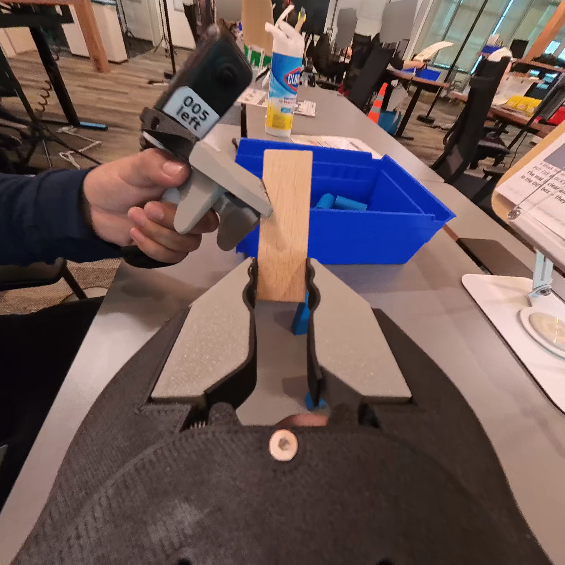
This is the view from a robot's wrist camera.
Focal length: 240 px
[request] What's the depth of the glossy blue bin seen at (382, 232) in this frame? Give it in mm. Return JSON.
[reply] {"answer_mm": 325}
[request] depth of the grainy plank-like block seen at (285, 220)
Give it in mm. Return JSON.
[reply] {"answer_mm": 138}
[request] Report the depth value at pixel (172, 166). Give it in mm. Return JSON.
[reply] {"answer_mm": 162}
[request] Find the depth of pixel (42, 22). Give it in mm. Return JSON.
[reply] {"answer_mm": 1615}
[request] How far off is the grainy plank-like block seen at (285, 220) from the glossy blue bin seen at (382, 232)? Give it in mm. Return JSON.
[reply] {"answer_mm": 233}
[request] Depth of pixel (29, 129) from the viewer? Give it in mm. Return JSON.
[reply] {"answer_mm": 1505}
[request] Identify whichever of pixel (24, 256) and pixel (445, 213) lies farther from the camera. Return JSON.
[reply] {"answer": "pixel (445, 213)"}
